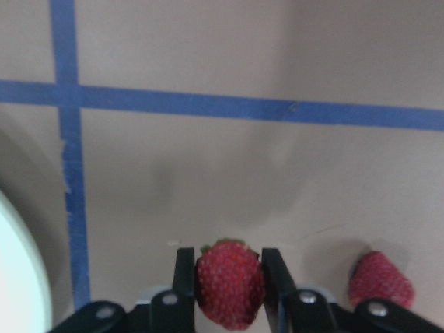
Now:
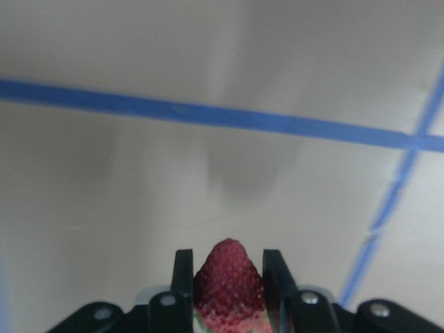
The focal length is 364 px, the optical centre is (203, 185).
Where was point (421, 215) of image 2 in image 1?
out of view
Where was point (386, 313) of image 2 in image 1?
on the gripper
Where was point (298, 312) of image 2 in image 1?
on the gripper
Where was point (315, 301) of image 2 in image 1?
on the gripper
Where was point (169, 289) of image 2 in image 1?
on the gripper
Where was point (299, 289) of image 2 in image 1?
on the gripper
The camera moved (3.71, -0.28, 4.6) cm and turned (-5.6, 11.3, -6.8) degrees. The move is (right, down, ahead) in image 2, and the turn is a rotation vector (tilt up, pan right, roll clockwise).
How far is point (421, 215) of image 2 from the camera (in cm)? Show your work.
Same point in image 1: out of view, so can't triangulate
Depth by eye ≈ 20.3 cm
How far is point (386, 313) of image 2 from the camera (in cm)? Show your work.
Same point in image 1: it moves with the camera, so can't triangulate
Depth by eye ≈ 10.2 cm
